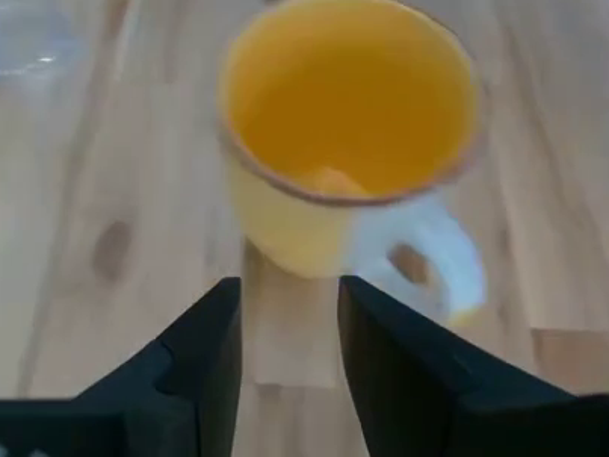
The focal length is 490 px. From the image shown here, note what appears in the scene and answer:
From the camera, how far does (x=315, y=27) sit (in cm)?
17.9

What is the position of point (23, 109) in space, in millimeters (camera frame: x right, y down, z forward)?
(-161, -68, 261)

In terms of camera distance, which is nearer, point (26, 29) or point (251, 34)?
point (251, 34)

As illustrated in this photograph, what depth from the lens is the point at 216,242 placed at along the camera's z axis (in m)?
0.240

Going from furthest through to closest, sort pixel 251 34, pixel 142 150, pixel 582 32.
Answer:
pixel 582 32 > pixel 142 150 > pixel 251 34

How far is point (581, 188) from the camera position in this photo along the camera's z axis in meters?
0.274

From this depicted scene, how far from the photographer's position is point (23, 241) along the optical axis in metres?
0.230

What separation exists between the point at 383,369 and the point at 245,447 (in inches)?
5.70

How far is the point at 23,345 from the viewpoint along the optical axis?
21.0 centimetres

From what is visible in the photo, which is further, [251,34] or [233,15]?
[233,15]

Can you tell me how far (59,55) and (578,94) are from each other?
0.309 m

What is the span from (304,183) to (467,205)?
86 mm

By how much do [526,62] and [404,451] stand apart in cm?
29.4

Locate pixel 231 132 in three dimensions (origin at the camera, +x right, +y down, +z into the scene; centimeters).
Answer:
(-2.2, -2.9, 14.5)

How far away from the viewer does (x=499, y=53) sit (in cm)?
31.1

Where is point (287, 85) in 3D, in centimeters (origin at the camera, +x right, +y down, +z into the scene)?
(-0.7, -5.7, 19.5)

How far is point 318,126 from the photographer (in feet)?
0.734

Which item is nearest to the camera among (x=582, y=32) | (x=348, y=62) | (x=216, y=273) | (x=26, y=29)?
(x=348, y=62)

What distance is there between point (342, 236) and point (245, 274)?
88mm

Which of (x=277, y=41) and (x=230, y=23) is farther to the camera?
(x=230, y=23)

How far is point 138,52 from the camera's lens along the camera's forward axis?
0.940 ft

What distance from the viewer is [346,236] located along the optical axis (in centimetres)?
16.0

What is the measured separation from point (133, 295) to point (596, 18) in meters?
0.331
